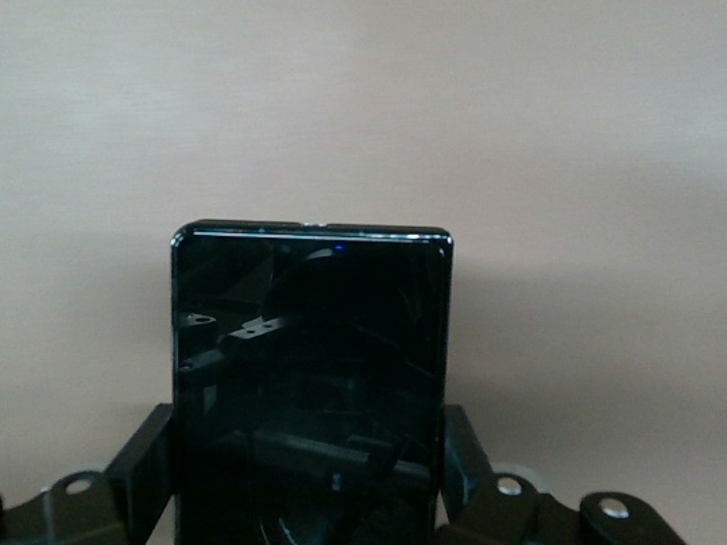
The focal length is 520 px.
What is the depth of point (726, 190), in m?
0.227
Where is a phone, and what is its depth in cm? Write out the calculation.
Pixel: (309, 325)
Endpoints: (174, 382), (444, 382)
Span in the image = 444 - 174 = 270 px
Actual span: about 6.9 cm
Distance from the camera = focal length * actual span / span in the image = 520 * 6.9 / 270 = 13.3 cm
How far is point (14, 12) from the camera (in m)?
0.186
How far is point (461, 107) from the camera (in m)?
0.209
